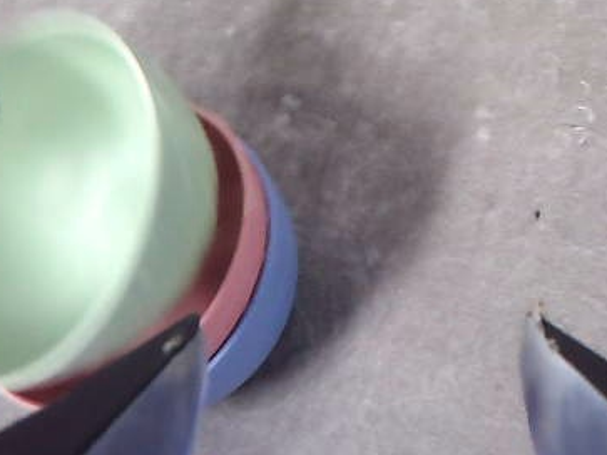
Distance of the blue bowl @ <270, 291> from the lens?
0.322 m
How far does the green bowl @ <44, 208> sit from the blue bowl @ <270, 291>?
0.103 m
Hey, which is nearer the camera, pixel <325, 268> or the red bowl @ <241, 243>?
the red bowl @ <241, 243>
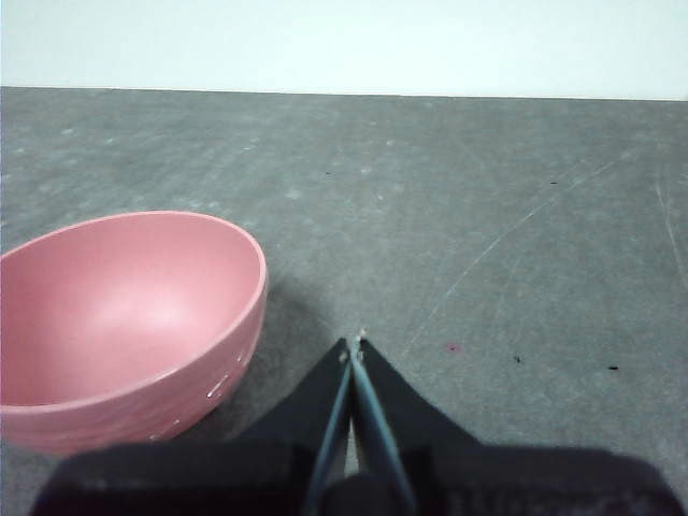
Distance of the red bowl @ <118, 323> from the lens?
0.292 m
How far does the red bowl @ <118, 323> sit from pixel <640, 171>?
0.491 m
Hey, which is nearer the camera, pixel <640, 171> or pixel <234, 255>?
pixel <234, 255>
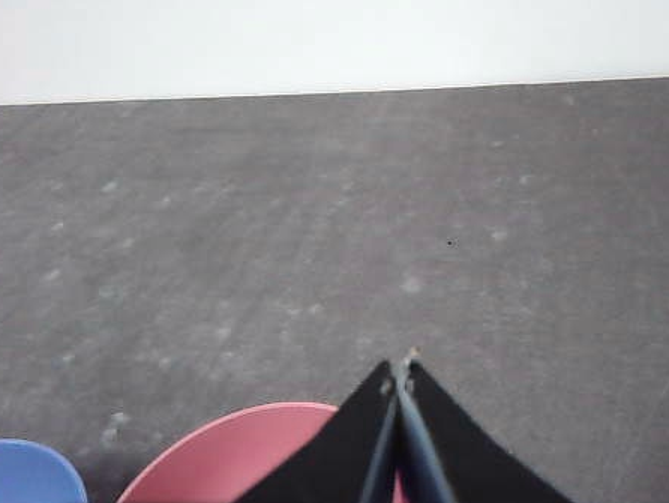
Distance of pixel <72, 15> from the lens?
0.850 m
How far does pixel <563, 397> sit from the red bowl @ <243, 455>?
0.194 m
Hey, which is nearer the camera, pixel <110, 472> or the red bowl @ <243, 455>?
the red bowl @ <243, 455>
